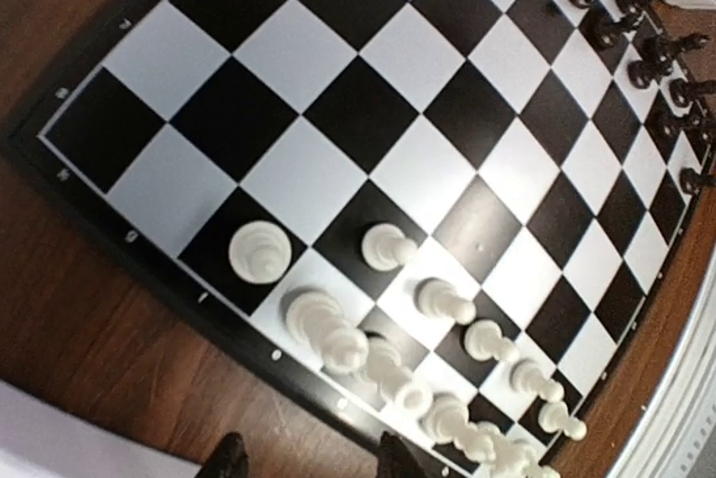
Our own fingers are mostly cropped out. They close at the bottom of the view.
Q1. Work out how much the end effector should move sideways and vertically to point at the pale pawn at (437, 299). Report lengths in inches.
A1. right by 1.7 inches, up by 0.1 inches

Q2. How distant is the white pawn at (385, 246) from the gripper fingertips, in inches?
A2. 2.9 inches

Q3. whats the distance gripper tips -> the white chessman at (316, 324)
Report lengths in inches.
A3. 2.1 inches

Q4. Estimate how far the board at (337, 68) sits to the left or right of the gripper tips. Report lengths in inches.
A4. right by 0.3 inches

Q5. Still short of the board at (337, 68) after the jaws advance 1.9 inches straight ahead? Write 1 for yes and 0 for no.
A5. 1

Q6. What is the depth gap between the gripper fingertips and the pale pawn at (437, 299), along the approach direction only, in inches?
A6. 2.5 inches

